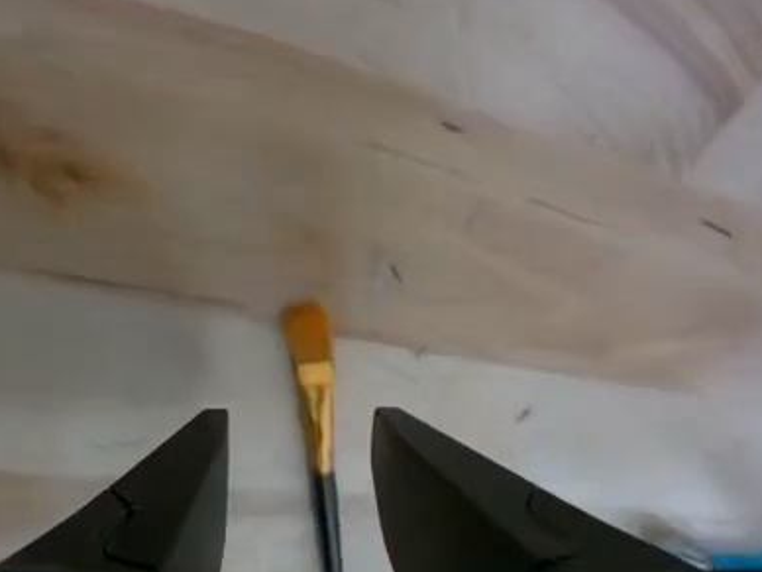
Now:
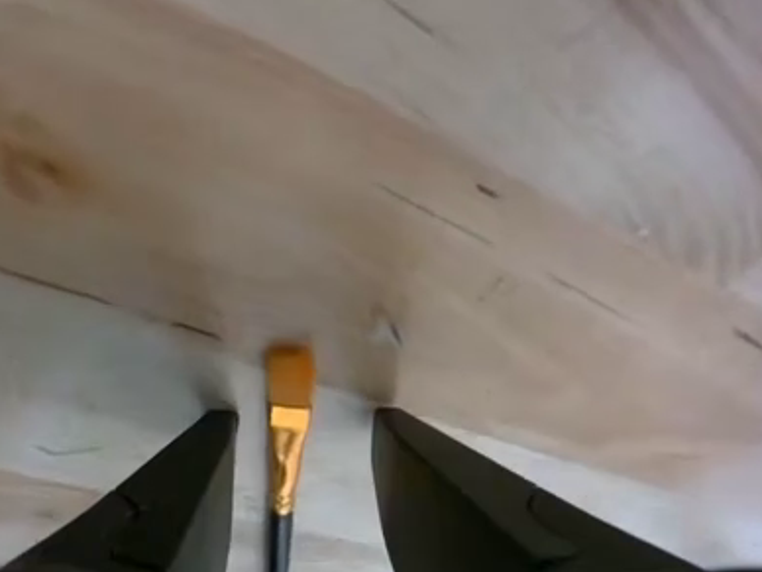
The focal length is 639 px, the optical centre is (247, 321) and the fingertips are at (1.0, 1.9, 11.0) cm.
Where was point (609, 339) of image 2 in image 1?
[591, 248]
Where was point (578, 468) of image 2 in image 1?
[586, 384]
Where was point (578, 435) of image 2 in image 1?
[582, 347]
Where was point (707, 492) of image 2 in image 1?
[713, 388]
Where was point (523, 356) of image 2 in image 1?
[517, 278]
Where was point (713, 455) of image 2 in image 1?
[712, 351]
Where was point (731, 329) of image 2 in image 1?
[699, 221]
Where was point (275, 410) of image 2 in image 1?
[301, 369]
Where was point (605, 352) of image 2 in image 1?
[591, 263]
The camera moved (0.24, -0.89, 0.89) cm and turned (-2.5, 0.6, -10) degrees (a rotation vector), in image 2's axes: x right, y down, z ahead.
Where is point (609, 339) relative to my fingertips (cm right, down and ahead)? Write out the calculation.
Match in image 1: (591, 248)
Lens distortion: small
Corrected for the turn = (591, 248) rotated by (2.5, -0.6, 10) degrees = (594, 281)
Disparity in y = 281 - 339 = -58 px
Pixels from centre = 281 - 321 = -40 px
Depth = (focal length * move down - pixels from centre * move ahead) / disparity = (639 * (-0.89) - (-40) * 0.89) / (-58) = (-568.71 - (-35.6)) / (-58) = -533.11 / (-58) = 9.2 cm
Right of the camera = (x - centre x) * depth / focal length = (609 - 247) * 9.2 / 639 = 5.2 cm
Down from the camera = (y - centre y) * depth / focal length = (339 - 321) * 9.2 / 639 = 0.3 cm
From the fingertips = (right, down, depth) - fingertips = (5.2, 0.3, 9.2) - (1.0, 1.9, 11.0) = (4.2, -1.6, -1.8) cm
Would the fingertips close on that exact spot? no
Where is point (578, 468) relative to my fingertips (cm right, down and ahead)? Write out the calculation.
Match in image 1: (586, 384)
Lens distortion: small
Corrected for the turn = (586, 384) rotated by (2.5, -0.6, 10) degrees = (562, 412)
Disparity in y = 412 - 468 = -56 px
Pixels from centre = 412 - 321 = 91 px
Depth = (focal length * move down - pixels from centre * move ahead) / disparity = (639 * (-0.89) - 91 * 0.89) / (-56) = (-568.71 - 80.99) / (-56) = -649.7 / (-56) = 11.6 cm
Right of the camera = (x - centre x) * depth / focal length = (578 - 247) * 11.6 / 639 = 6.0 cm
Down from the camera = (y - centre y) * depth / focal length = (468 - 321) * 11.6 / 639 = 2.7 cm
From the fingertips = (right, down, depth) - fingertips = (6.0, 2.7, 11.6) - (1.0, 1.9, 11.0) = (5.0, 0.8, 0.6) cm
Would the fingertips close on that exact spot? no
